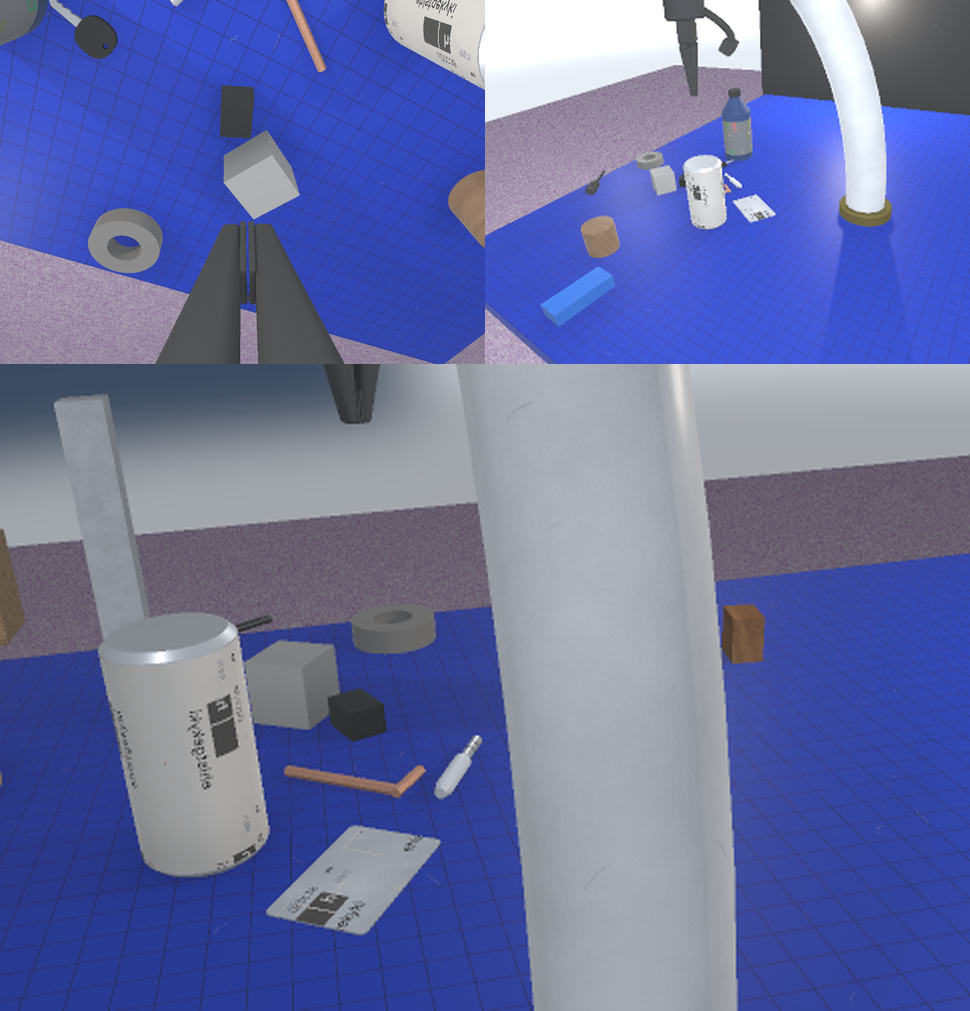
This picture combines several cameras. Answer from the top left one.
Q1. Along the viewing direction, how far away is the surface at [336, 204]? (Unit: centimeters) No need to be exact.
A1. About 35cm.

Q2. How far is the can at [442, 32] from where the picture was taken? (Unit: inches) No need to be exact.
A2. Depth: 7in.

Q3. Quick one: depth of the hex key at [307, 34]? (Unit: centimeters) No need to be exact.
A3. 26cm, roughly.

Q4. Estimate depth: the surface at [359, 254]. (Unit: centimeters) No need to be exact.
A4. Roughly 38cm from the viewpoint.

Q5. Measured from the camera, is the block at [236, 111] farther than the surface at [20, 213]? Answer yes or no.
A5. no

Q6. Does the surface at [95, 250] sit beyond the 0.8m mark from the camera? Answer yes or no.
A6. no

